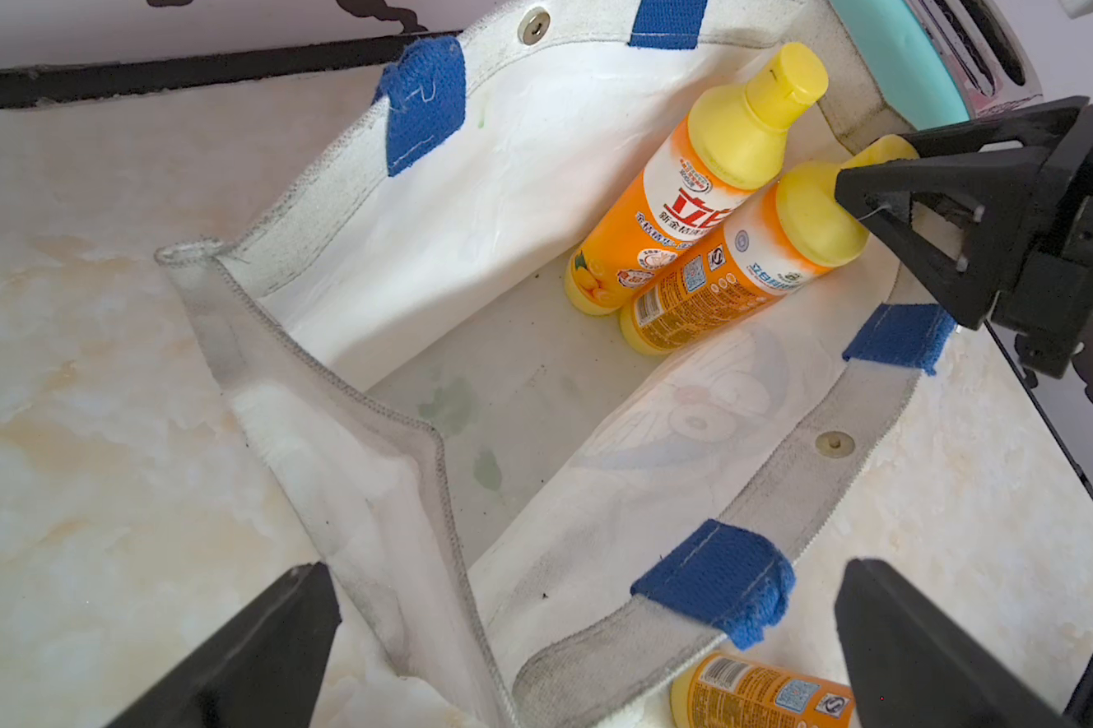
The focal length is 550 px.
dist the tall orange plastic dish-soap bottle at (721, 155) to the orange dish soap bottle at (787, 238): 5.4 cm
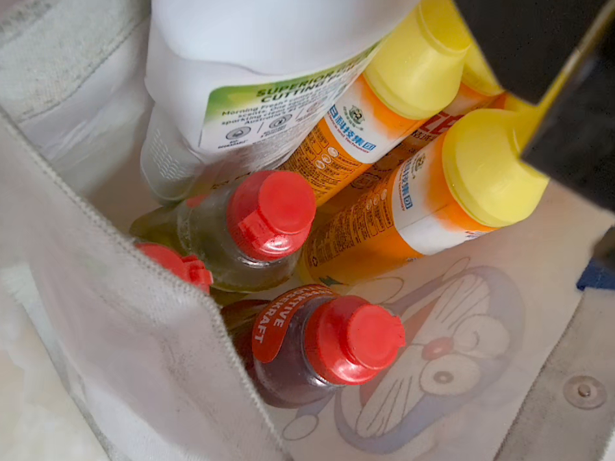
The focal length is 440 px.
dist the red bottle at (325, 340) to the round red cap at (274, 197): 5.3 cm
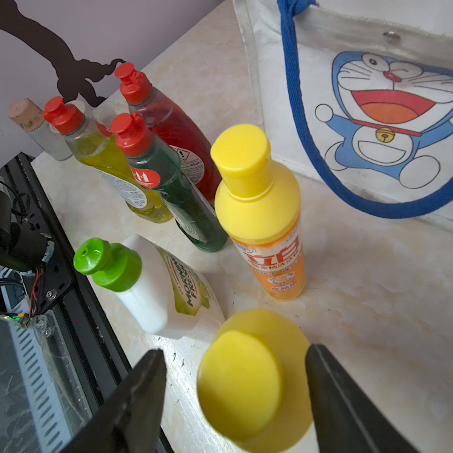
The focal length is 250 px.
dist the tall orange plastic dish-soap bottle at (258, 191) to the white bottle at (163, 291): 11.9 cm
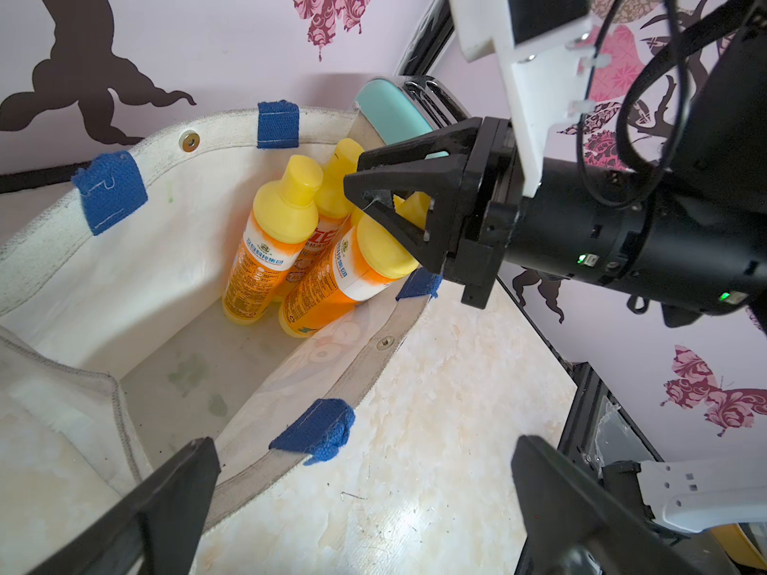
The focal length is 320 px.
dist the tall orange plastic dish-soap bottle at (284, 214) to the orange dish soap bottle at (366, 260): 7.9 cm
